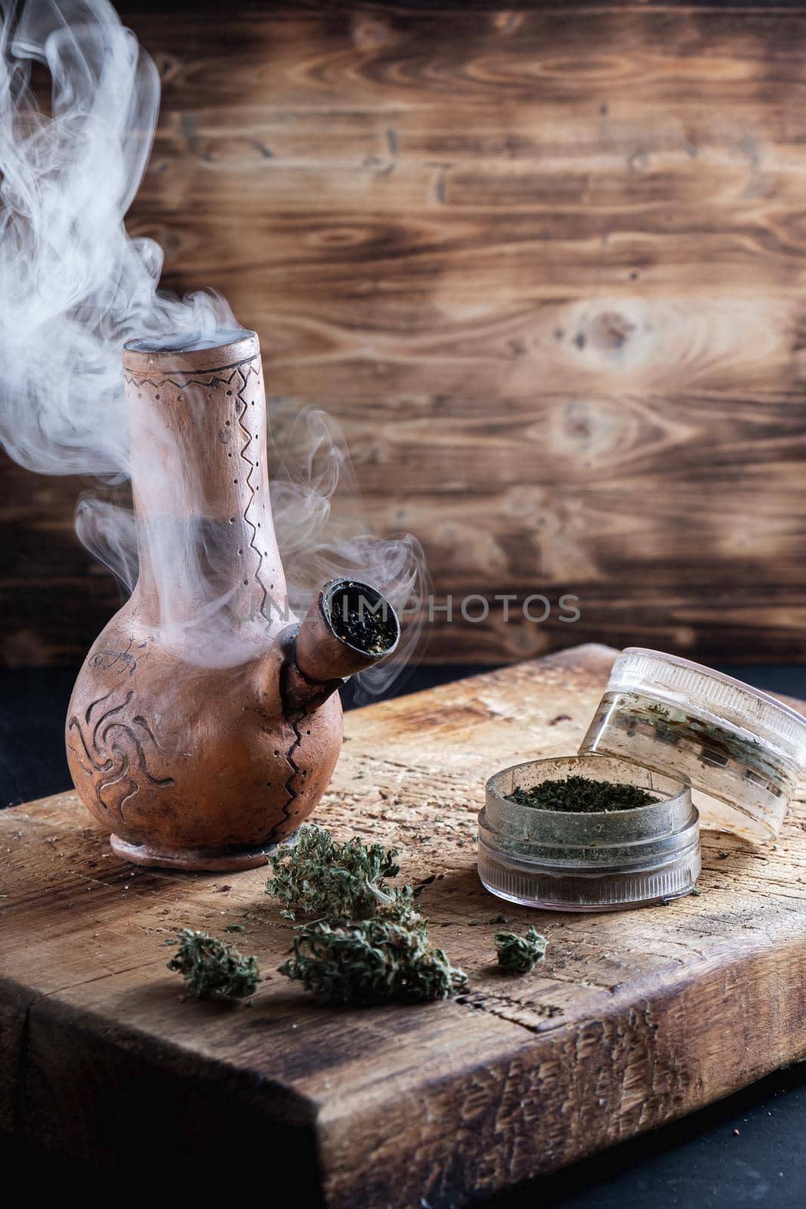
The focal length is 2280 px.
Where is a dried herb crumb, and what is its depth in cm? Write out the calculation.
Pixel: (371, 960)
Edge pixels: (289, 958), (465, 975)
Size in the image = √((465 − 289)² + (975 − 958)²) = 177 px
Physical size ≈ 4.2 cm
Depth = focal length × physical size ÷ size in the image = 2280 × 4.2 ÷ 177 = 54.1 cm
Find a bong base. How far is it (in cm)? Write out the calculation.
Pixel: (193, 856)
Edge pixels: (114, 851), (292, 842)
Size in the image = √((292 − 114)² + (851 − 842)²) = 178 px
Physical size ≈ 4.9 cm
Depth = focal length × physical size ÷ size in the image = 2280 × 4.9 ÷ 178 = 62.8 cm
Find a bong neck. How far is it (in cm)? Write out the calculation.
Pixel: (203, 485)
Edge pixels: (189, 350), (217, 623)
Size in the image = √((217 − 189)² + (623 − 350)²) = 274 px
Physical size ≈ 7.3 cm
Depth = focal length × physical size ÷ size in the image = 2280 × 7.3 ÷ 274 = 60.7 cm
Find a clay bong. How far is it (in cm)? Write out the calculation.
Pixel: (211, 636)
Edge pixels: (211, 350), (211, 868)
Size in the image = 868 − 350 = 518 px
Physical size ≈ 13.7 cm
Depth = focal length × physical size ÷ size in the image = 2280 × 13.7 ÷ 518 = 60.3 cm
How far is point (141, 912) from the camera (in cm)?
59.4
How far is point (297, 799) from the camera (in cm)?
61.4
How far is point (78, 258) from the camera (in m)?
0.67
